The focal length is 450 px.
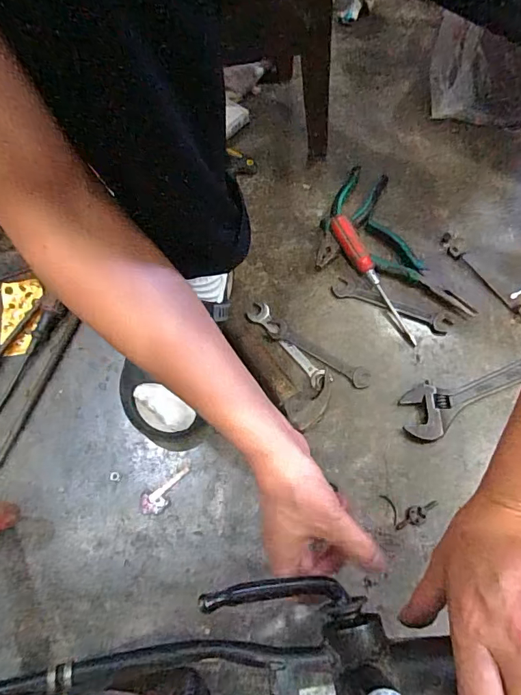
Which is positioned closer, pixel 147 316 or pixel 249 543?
pixel 147 316

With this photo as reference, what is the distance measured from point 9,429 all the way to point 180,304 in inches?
13.84

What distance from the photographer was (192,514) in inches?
19.97

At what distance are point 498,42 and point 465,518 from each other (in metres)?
0.672

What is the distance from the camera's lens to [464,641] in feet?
0.876

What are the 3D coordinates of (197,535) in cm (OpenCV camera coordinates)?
(-6.9, 20.9, 49.8)

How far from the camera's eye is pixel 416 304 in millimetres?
598

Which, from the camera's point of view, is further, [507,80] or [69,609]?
[507,80]

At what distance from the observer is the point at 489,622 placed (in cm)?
26.2

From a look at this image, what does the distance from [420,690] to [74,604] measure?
1.151 feet

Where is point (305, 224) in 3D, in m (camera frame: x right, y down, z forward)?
(0.066, -0.183, 0.665)

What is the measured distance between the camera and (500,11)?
1.474 feet

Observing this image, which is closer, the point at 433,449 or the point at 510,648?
the point at 510,648

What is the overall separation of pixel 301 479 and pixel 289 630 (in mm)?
207

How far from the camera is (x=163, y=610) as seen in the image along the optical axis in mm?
463

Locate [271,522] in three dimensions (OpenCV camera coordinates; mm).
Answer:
(8, 140, 360)

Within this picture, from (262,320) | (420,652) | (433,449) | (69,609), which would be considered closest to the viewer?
(420,652)

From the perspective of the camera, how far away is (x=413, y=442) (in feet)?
1.755

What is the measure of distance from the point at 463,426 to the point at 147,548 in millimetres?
389

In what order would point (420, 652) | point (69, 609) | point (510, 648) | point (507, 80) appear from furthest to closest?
1. point (507, 80)
2. point (69, 609)
3. point (420, 652)
4. point (510, 648)

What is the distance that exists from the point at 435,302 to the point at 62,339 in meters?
0.498

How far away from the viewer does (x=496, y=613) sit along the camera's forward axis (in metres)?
0.263

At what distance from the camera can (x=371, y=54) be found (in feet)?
2.703
